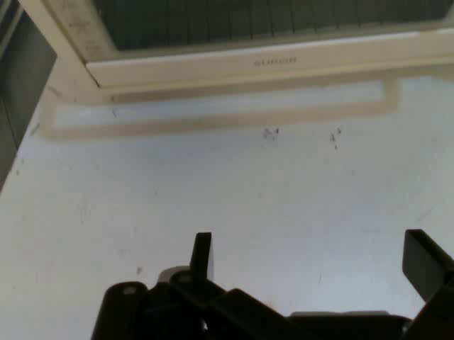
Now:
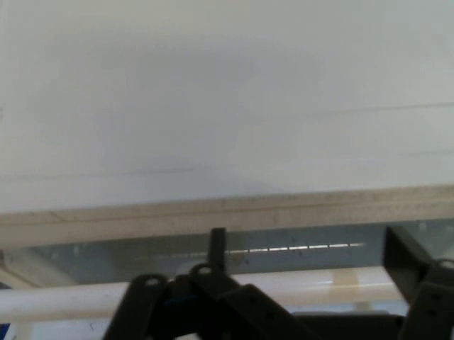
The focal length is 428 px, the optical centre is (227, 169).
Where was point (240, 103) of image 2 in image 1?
out of view
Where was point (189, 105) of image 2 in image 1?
out of view
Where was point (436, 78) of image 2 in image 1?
out of view
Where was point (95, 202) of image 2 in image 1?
out of view
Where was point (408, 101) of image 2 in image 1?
out of view
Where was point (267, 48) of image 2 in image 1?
out of view
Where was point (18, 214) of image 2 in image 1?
out of view
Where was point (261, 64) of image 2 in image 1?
out of view
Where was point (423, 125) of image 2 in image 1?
out of view
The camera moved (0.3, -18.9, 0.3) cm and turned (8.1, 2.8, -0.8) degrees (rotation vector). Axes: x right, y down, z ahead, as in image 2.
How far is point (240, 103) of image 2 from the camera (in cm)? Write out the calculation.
Match in image 1: out of view, so can't triangulate
Depth ~ 29.1 cm
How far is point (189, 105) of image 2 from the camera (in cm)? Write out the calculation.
Match in image 1: out of view, so can't triangulate
Depth ~ 29.2 cm
